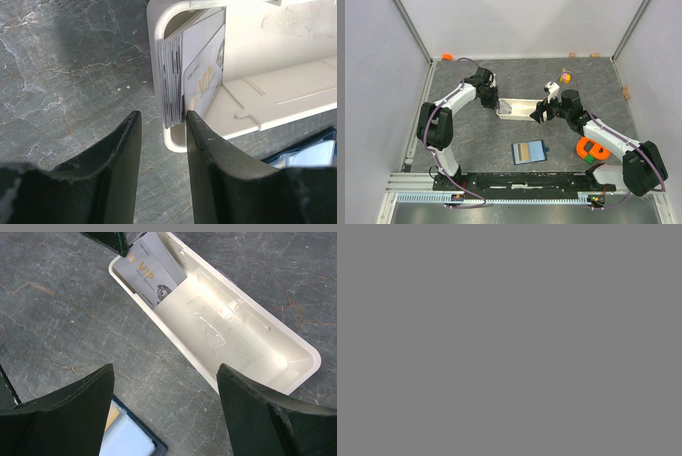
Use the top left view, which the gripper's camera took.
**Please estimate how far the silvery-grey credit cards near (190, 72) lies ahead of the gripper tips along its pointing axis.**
Around 0.018 m to go.

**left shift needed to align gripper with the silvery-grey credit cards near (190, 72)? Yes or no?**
No

